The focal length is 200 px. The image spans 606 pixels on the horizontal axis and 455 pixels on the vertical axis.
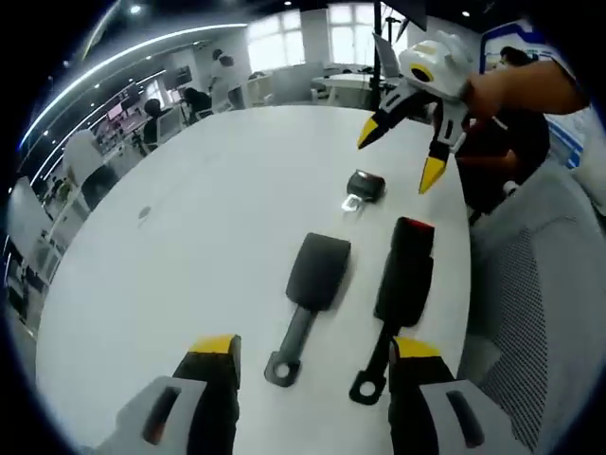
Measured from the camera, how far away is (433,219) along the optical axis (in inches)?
9.86

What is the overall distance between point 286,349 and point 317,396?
0.051 m

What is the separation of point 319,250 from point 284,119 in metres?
0.518

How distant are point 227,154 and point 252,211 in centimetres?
22.7

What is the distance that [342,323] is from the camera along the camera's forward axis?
174 mm

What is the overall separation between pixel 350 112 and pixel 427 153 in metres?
0.331

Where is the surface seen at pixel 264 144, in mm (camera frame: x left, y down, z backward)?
(106, -218, -416)

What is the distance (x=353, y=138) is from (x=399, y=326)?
40.1 cm

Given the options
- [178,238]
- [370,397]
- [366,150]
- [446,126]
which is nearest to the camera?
[370,397]

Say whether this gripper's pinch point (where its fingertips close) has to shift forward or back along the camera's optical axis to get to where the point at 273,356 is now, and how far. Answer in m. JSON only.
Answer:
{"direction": "forward", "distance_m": 0.037}

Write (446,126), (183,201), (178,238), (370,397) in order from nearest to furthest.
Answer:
(370,397)
(446,126)
(178,238)
(183,201)

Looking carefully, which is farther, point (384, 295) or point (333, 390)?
point (384, 295)

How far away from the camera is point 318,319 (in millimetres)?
178

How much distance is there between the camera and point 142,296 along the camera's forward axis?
0.624 ft

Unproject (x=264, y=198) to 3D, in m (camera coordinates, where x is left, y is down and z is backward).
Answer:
(0.068, -0.061, -0.288)

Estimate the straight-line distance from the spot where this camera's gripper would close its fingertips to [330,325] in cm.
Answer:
6.3

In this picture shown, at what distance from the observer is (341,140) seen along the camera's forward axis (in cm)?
40.8

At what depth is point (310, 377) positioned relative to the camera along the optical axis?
0.143 meters

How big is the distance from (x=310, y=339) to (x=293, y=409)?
2.66 inches

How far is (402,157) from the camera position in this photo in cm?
36.0

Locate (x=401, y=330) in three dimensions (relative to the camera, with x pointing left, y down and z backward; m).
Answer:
(-0.086, 0.086, -0.165)

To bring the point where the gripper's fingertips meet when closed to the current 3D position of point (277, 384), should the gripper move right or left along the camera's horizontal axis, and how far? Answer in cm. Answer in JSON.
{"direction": "left", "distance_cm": 3.2}

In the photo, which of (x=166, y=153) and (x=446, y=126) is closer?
(x=446, y=126)

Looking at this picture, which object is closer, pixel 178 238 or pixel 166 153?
pixel 178 238

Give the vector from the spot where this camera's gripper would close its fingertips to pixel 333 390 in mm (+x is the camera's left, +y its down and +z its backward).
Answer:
(-16, 67, -19)

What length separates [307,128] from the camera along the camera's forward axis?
468 mm

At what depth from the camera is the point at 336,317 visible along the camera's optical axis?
179 mm
